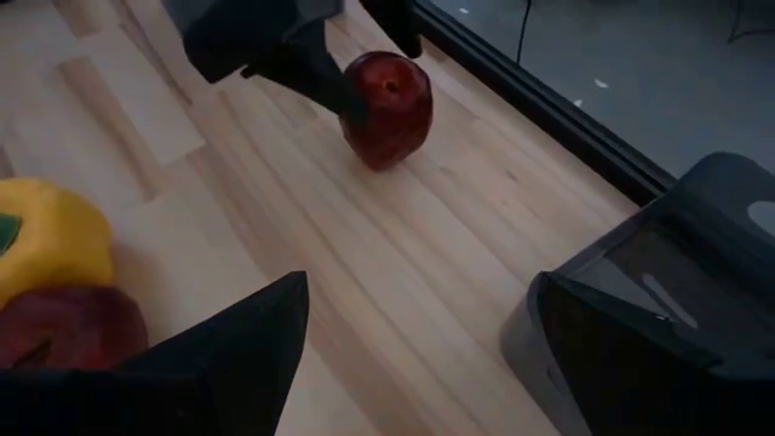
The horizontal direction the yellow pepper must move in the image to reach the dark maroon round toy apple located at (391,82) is right.
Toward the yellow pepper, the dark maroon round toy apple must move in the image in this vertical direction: down.
